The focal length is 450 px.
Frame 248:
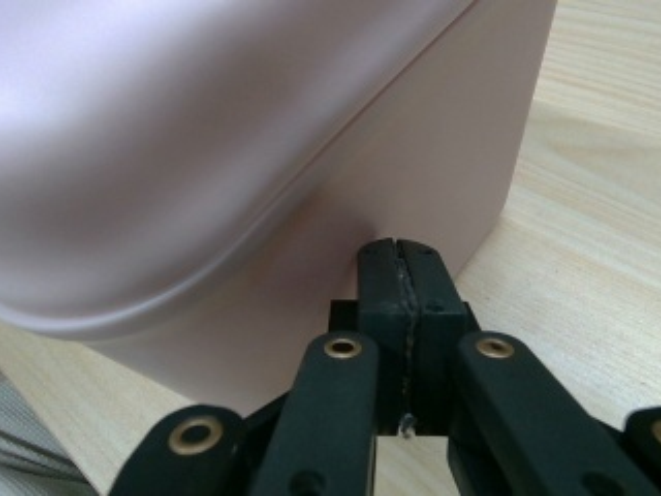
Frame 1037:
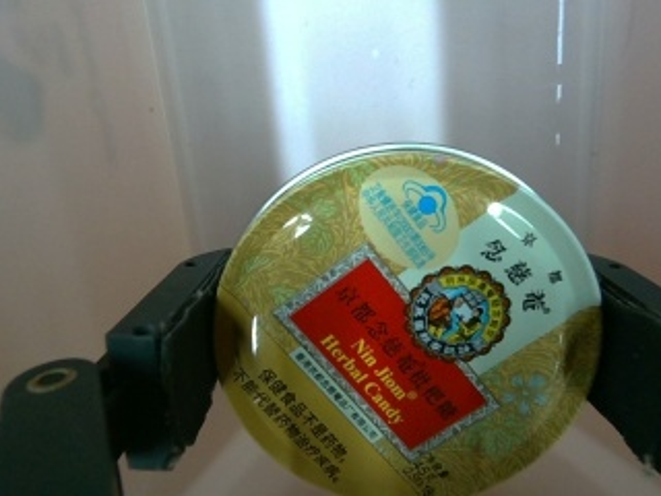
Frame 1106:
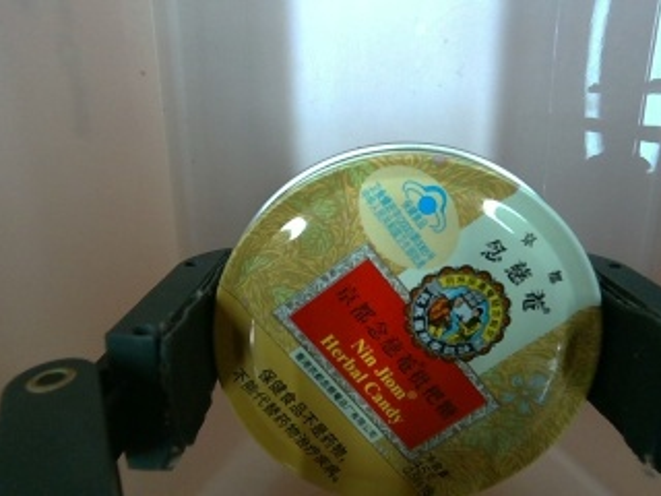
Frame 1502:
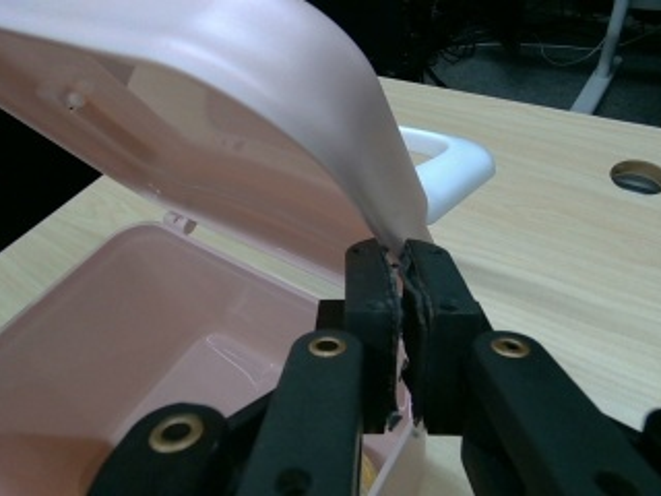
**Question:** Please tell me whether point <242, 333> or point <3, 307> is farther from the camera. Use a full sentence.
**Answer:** In this photo, of point <242, 333> and point <3, 307>, the more distant one is point <3, 307>.

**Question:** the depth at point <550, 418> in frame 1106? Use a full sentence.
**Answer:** Looking through the camera, point <550, 418> in frame 1106 is about 7.2 centimeters away.

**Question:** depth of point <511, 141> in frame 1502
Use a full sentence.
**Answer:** From where the picture was taken, point <511, 141> in frame 1502 is about 46.8 centimeters away.

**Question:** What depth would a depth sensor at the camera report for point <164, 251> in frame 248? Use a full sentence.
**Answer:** Along the camera's viewing axis, point <164, 251> in frame 248 is 6.4 centimeters out.

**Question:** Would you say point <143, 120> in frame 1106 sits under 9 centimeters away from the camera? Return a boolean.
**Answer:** False

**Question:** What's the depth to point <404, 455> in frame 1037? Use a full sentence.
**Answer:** The z-distance from the camera to point <404, 455> in frame 1037 is 7.5 centimeters.

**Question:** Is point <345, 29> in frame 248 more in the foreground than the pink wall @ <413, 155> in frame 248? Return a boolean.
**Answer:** True

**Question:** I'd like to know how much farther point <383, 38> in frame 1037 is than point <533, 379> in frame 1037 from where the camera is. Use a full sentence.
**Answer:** From the viewpoint, point <383, 38> in frame 1037 is farther than point <533, 379> in frame 1037 by approximately 7.2 centimeters.

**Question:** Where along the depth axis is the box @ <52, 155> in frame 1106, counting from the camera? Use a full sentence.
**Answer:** The camera sees the box @ <52, 155> in frame 1106 at a depth of 13.8 centimeters.

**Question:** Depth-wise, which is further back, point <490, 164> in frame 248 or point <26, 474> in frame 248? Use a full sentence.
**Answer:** Seen from the camera, of point <490, 164> in frame 248 and point <26, 474> in frame 248 the further one is point <26, 474> in frame 248.

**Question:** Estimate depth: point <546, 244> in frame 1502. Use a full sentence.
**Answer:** The photo places point <546, 244> in frame 1502 at a depth of 37.2 centimeters.

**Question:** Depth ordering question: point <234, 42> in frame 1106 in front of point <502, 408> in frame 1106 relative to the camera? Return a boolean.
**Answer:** False

